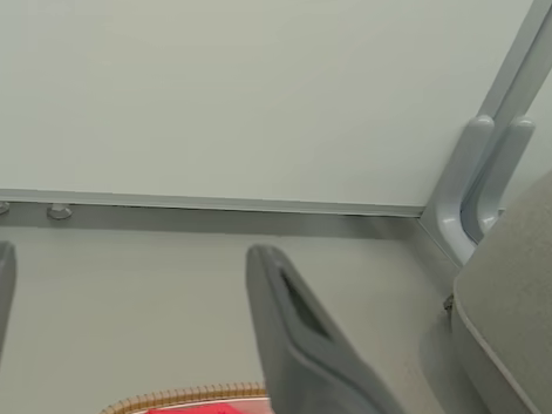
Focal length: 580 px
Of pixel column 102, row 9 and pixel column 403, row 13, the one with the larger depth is pixel column 403, row 13.
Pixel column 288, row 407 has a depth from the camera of 8.8 cm.
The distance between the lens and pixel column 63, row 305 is 68.1 cm.
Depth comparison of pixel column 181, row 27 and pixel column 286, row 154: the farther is pixel column 286, row 154.
